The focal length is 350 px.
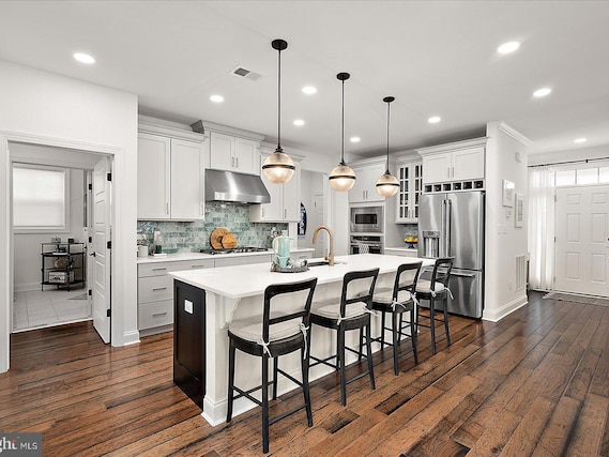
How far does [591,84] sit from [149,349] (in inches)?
205

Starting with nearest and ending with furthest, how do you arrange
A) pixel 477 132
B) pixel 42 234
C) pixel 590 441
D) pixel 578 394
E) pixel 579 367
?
pixel 590 441
pixel 578 394
pixel 579 367
pixel 477 132
pixel 42 234

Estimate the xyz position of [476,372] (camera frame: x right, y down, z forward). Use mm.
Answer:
(1518, 1272, 3022)

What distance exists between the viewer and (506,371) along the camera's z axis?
10.00 feet

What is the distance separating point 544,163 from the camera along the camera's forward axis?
661 cm

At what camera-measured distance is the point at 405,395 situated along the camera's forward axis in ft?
8.63

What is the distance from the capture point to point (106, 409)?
2.44 metres

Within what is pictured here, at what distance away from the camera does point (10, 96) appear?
3.06 m

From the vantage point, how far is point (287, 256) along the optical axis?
294 centimetres

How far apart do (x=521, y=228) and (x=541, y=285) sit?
6.48 feet

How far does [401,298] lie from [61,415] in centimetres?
274

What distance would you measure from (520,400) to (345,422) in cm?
137

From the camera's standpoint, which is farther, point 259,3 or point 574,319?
point 574,319

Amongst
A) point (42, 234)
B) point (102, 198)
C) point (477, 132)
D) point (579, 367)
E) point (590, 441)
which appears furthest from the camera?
point (42, 234)

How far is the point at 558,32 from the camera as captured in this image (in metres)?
2.50

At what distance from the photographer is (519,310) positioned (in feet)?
17.0

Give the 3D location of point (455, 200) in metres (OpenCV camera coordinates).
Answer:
(2.19, -0.40, 4.98)

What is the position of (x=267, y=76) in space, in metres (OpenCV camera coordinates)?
(-0.36, -1.46, 3.33)

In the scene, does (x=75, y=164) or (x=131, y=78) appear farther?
(x=75, y=164)

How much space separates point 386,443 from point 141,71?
3568 mm

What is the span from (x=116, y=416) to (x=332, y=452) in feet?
4.82

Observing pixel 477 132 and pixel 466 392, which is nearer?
pixel 466 392

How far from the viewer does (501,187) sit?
479 centimetres
